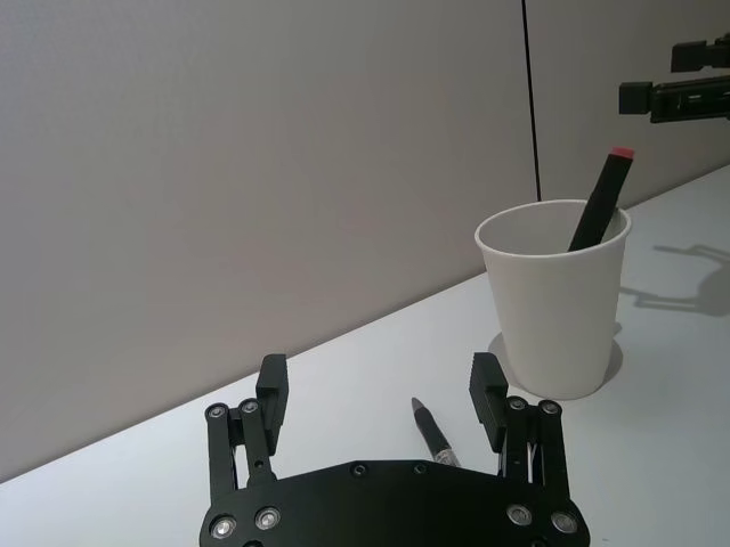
the point at x=412, y=154 distance to camera:
40.7cm
depth diff the point at x=398, y=339 - the point at x=608, y=173:
14.3cm
the point at x=41, y=101 or the point at x=663, y=80 in front:
the point at x=41, y=101
estimated depth of the point at x=374, y=192:
40.4cm
the point at x=178, y=17 z distance from camera:
30.4cm
spatial distance the point at x=663, y=80 to the point at x=41, y=101:
59.4cm
